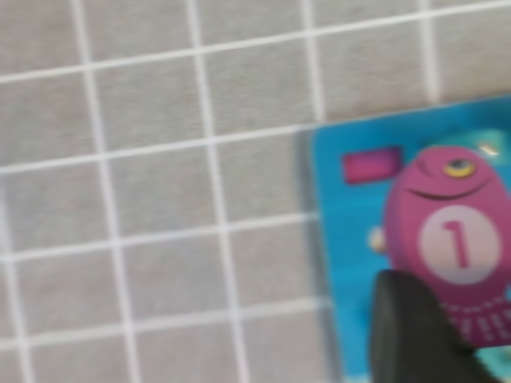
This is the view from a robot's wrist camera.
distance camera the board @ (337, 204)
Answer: Around 250 mm
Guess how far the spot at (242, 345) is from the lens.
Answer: Around 260 mm
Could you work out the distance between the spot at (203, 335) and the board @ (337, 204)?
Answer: Around 80 mm
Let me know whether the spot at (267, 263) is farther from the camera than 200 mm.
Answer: Yes
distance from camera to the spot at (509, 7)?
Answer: Around 245 mm
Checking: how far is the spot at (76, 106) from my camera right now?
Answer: Around 257 mm
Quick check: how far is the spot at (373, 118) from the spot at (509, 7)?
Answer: Around 69 mm
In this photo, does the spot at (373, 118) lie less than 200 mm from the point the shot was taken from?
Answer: No
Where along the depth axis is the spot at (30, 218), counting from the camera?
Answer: Around 261 mm
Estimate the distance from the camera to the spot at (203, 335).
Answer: Around 261 mm
